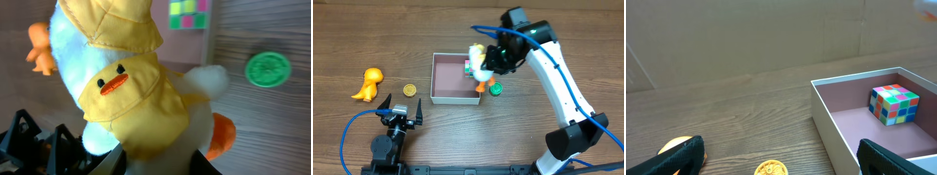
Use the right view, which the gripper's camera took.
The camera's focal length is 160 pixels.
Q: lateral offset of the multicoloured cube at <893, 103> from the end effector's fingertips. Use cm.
20.1 to the right
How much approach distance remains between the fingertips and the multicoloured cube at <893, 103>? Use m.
0.170
